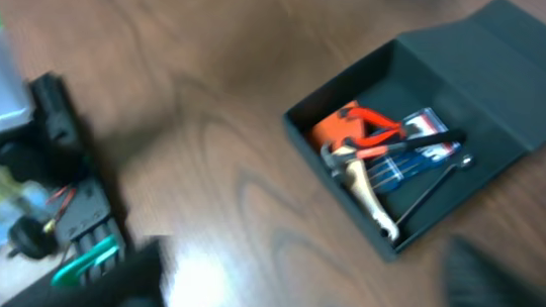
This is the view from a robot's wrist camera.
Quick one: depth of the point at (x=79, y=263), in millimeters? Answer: 398
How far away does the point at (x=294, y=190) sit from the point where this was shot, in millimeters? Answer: 430
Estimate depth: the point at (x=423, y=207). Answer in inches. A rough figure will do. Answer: 15
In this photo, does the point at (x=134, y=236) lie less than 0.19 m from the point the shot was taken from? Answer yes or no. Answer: No.
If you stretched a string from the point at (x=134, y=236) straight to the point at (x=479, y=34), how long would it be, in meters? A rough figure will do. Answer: 0.57
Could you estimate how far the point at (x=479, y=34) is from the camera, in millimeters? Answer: 468
